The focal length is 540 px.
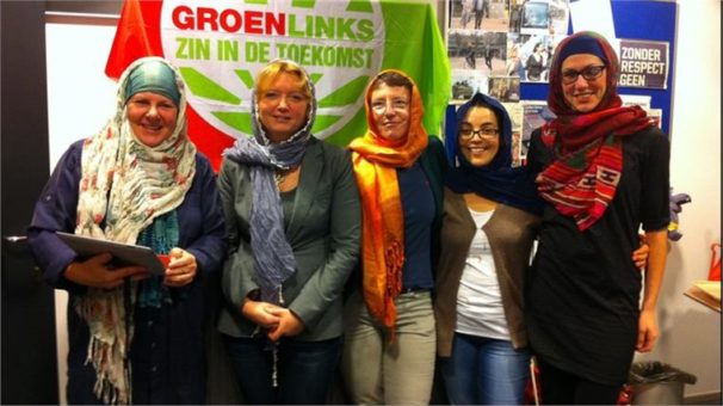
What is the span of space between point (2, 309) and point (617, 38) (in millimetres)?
2403

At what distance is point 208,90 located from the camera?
1850 mm

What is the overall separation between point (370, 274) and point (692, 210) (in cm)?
173

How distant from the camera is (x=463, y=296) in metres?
1.61

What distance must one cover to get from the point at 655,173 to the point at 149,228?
1298 millimetres

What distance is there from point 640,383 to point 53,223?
2343 mm

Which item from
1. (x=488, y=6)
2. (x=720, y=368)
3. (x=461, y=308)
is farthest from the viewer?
(x=720, y=368)

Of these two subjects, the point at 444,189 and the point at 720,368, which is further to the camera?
the point at 720,368

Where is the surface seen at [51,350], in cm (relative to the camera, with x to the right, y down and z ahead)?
(-97, 46, 171)

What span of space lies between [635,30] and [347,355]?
175 centimetres

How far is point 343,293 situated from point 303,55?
843mm

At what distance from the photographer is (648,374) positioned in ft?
8.07

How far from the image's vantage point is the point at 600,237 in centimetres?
140

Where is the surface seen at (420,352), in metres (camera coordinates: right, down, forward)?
(0.18, 0.45, 1.62)

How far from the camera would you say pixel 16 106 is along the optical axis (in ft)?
5.14

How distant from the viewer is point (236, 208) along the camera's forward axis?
151 cm

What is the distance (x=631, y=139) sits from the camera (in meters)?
1.41

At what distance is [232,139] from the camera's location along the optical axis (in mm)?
1895

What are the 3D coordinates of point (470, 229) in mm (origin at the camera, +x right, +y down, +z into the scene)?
(318, 78, 1582)

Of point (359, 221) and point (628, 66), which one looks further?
point (628, 66)

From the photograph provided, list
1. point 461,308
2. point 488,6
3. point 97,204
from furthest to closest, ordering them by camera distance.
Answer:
point 488,6 > point 461,308 > point 97,204

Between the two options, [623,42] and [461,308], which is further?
[623,42]

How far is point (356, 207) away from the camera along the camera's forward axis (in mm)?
1541
